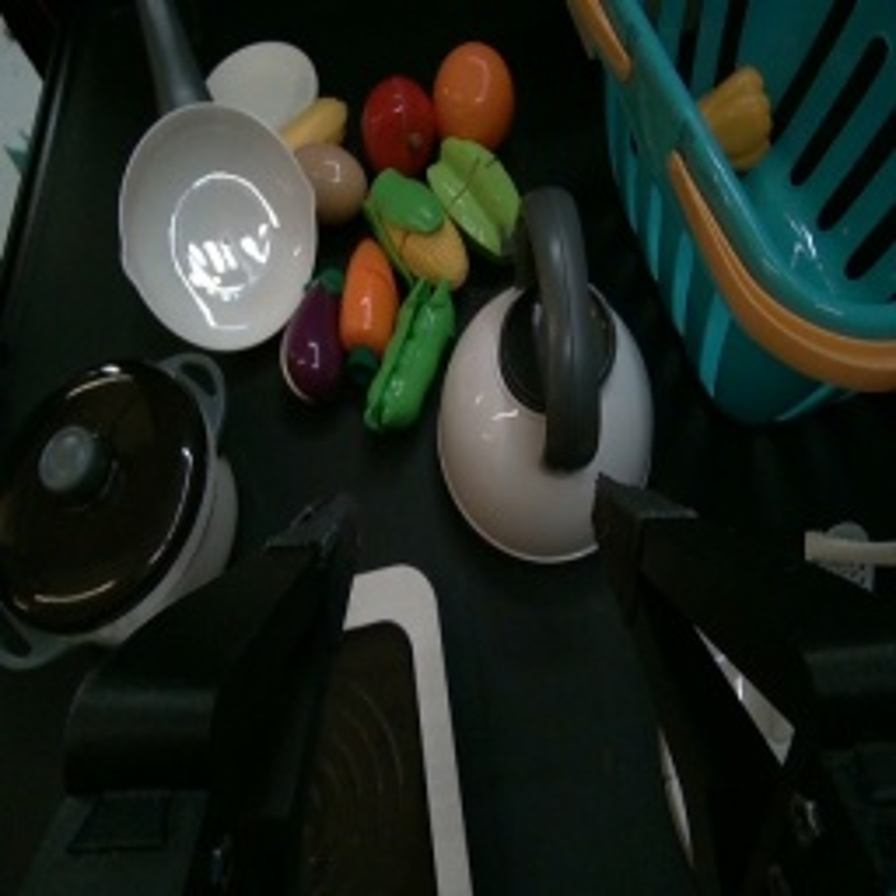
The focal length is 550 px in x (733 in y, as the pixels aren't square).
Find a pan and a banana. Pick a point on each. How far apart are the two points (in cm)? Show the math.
Pan: pixel (215, 211), depth ≈ 36.6 cm
Banana: pixel (323, 120), depth ≈ 38.1 cm
Offset across the image ≈ 8.7 cm
Depth offset = 38.1 - 36.6 = 1.5 cm
Straight-line distance = sqrt(offset across the image^2 + depth offset^2) = sqrt(8.7^2 + 1.5^2) = 8.8 cm
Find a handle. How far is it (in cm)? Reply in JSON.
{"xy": [848, 362], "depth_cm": 19.6}
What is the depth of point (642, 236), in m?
0.340
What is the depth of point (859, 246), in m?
0.334
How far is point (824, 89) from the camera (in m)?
0.344
